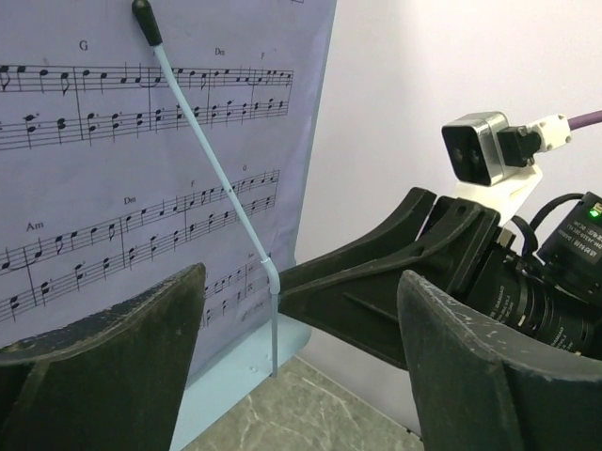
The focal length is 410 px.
Q: Estimate how far from the lens pixel (499, 351) is.
A: Maybe 0.074 m.
Q: Estimate, in the real 3D scene, the distance from pixel (499, 351) to pixel (546, 44).
A: The distance is about 0.645 m.
Q: What's the z-distance of pixel (55, 242) from the camera?
A: Estimated at 0.138 m.
Q: Pixel (363, 161) to pixel (55, 242), how far?
A: Close to 0.644 m.
Q: In the actual world, pixel (530, 52) is how far from pixel (381, 170)?
A: ~0.286 m
Q: Give me the range from the camera to pixel (514, 255).
A: That's 0.241 m.
Q: Depth-wise, which is further back, pixel (363, 161) or pixel (530, 52)?
A: That would be pixel (363, 161).
